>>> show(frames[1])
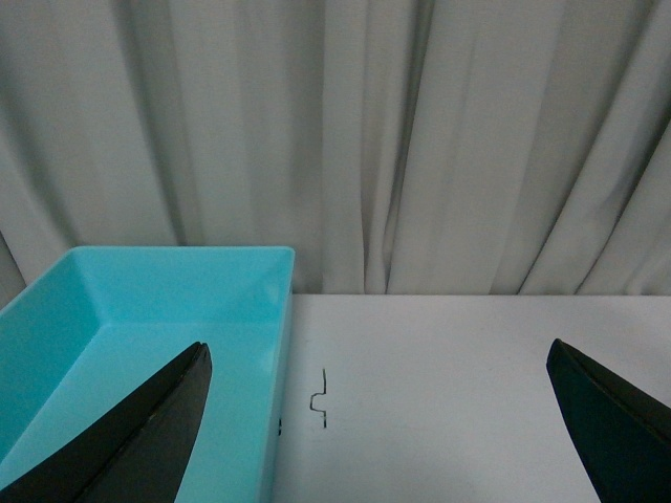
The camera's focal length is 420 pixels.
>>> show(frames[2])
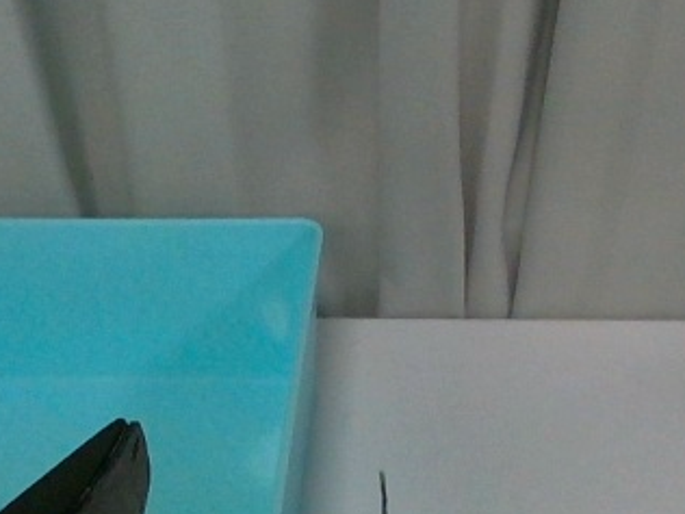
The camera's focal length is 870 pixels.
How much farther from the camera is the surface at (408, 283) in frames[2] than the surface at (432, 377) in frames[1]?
9.3cm

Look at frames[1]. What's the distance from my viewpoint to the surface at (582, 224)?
48.1cm

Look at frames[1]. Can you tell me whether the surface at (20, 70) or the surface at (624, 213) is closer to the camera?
the surface at (20, 70)

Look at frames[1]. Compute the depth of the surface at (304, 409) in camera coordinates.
39.5cm

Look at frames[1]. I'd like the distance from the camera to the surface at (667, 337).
48.3cm

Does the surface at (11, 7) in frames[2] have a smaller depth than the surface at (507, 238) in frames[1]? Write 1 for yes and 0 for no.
1

